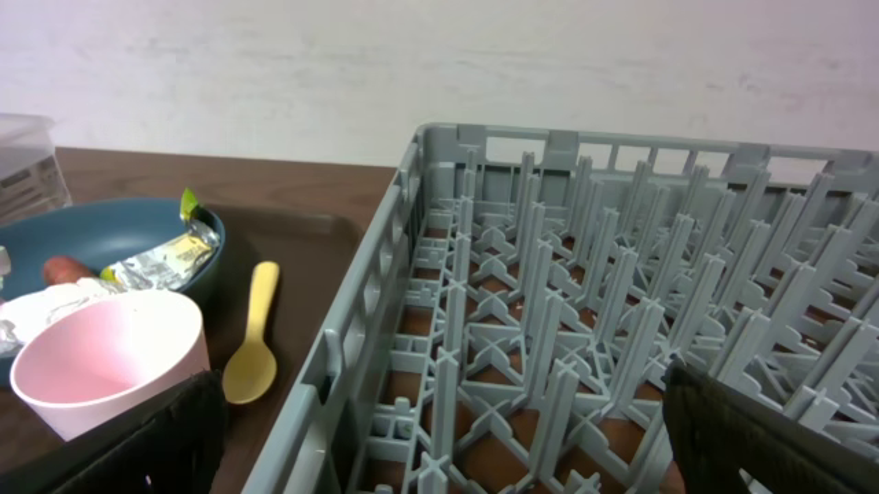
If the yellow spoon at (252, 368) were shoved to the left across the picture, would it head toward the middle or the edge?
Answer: The edge
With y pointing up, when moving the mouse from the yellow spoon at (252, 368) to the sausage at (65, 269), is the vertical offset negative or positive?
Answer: Positive
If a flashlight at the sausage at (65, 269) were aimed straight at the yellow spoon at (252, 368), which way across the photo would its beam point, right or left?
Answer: Right
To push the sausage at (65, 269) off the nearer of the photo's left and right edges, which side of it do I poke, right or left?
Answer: Right
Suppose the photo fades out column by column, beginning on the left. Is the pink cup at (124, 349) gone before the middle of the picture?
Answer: Yes
